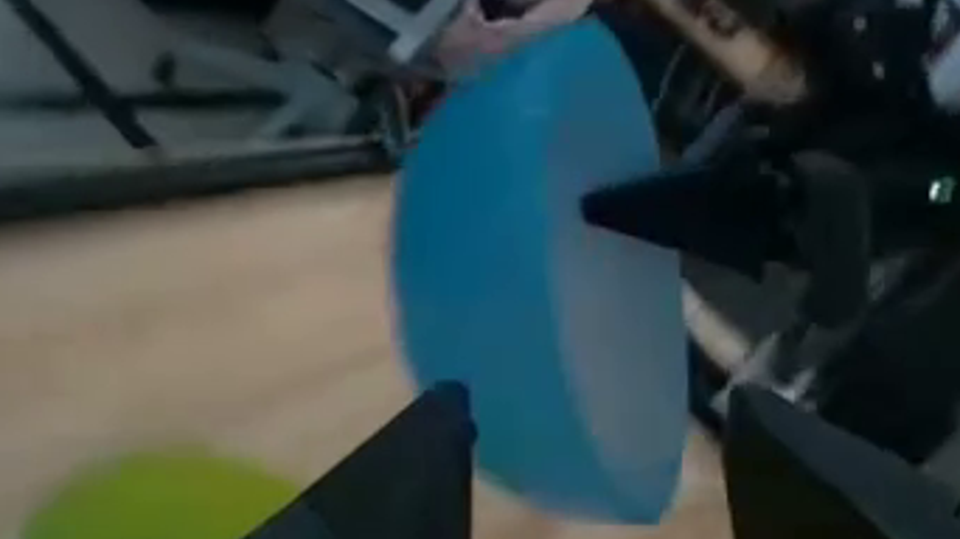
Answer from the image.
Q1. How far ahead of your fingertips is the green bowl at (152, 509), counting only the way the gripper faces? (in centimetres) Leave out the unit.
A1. 18.1

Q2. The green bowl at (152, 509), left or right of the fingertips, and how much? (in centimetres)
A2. 14.8 to the left

